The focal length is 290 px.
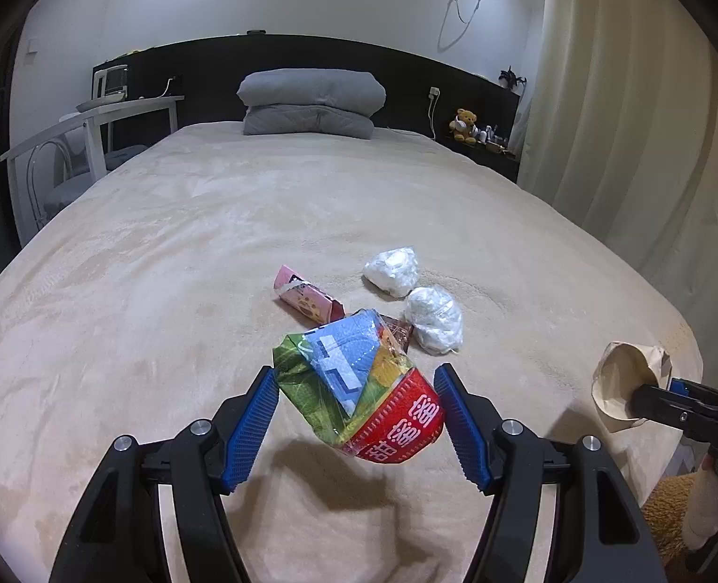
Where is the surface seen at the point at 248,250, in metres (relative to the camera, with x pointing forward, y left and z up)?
(0.314, 0.126, 0.048)

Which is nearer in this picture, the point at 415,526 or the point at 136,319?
the point at 415,526

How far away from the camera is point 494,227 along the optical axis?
1.673ft

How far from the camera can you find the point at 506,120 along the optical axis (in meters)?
1.800

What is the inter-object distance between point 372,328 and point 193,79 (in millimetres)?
1908

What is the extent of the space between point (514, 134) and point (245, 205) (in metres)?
2.259

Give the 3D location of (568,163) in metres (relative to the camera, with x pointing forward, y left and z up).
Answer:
(1.339, -1.310, 0.810)

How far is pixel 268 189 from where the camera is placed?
18.95 inches

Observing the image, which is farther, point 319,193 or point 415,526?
point 319,193

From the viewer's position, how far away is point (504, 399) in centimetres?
20.4

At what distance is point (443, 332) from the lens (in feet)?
0.785

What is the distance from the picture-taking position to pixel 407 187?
1.993 ft

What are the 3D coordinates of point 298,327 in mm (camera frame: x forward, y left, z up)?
(242, 52, -30)

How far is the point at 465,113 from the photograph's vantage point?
5.472ft

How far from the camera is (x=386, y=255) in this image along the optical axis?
0.972 feet

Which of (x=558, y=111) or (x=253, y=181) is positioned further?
(x=558, y=111)

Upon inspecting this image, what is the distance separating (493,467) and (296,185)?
53.8 cm

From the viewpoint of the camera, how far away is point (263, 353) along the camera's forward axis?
21.2 centimetres

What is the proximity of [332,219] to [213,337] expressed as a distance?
0.250 meters

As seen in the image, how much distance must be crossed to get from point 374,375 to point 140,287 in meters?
0.268

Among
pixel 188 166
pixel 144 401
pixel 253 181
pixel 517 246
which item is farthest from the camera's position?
pixel 188 166

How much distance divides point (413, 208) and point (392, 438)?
456 millimetres

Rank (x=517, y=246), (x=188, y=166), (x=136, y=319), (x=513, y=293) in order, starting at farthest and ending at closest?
1. (x=188, y=166)
2. (x=517, y=246)
3. (x=513, y=293)
4. (x=136, y=319)
